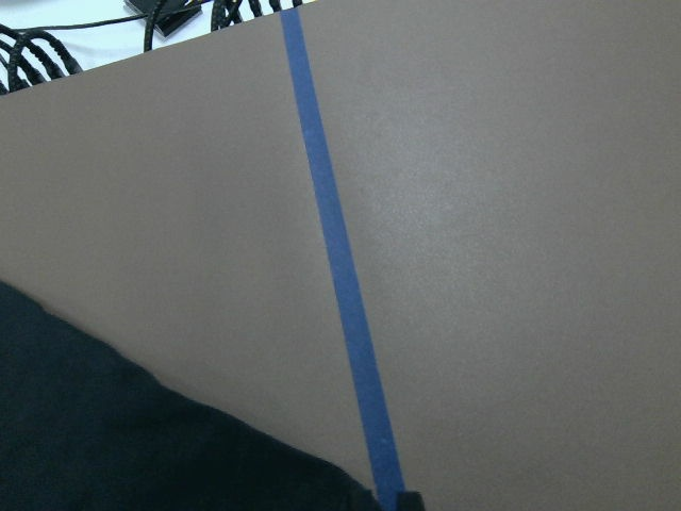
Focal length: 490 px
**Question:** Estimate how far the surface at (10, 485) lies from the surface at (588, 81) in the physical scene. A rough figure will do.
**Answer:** 12 inches.

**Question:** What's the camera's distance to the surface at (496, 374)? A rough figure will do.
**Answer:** 7 inches.

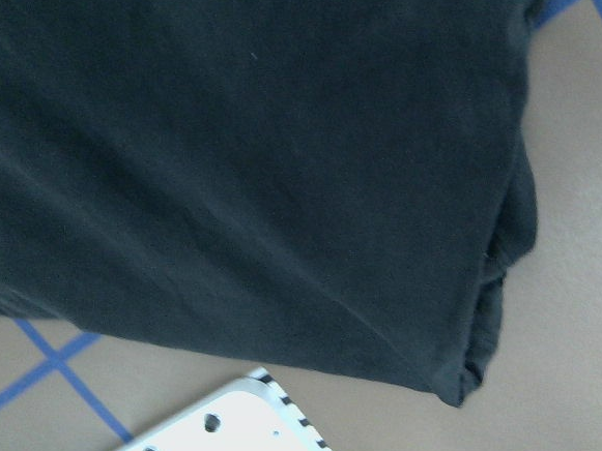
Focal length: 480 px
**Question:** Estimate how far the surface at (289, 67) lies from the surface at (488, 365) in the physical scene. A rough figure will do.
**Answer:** 8 inches.

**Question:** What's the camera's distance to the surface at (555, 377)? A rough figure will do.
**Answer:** 11 inches.

